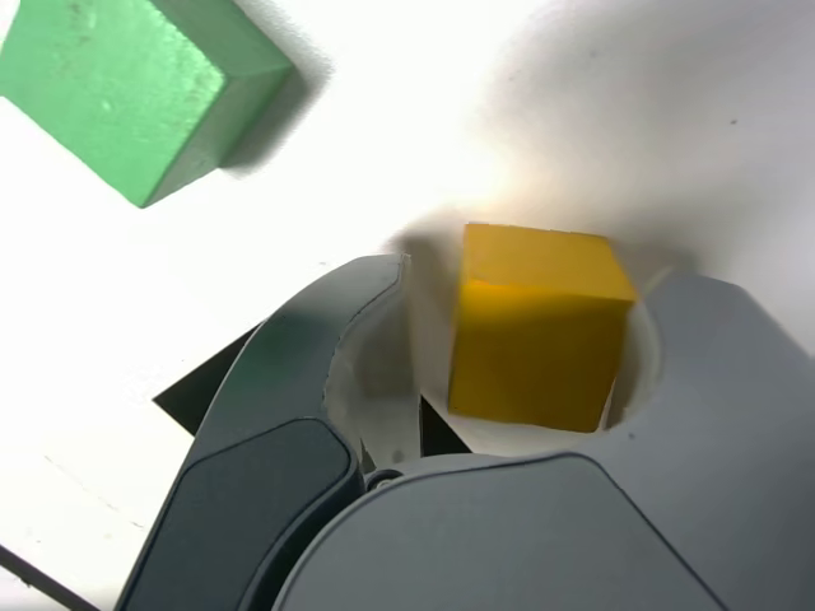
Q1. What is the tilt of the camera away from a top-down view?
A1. 30°.

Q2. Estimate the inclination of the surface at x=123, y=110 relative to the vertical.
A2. 90°.

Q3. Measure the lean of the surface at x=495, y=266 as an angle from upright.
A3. 4°.

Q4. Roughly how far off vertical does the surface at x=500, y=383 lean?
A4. 85°.

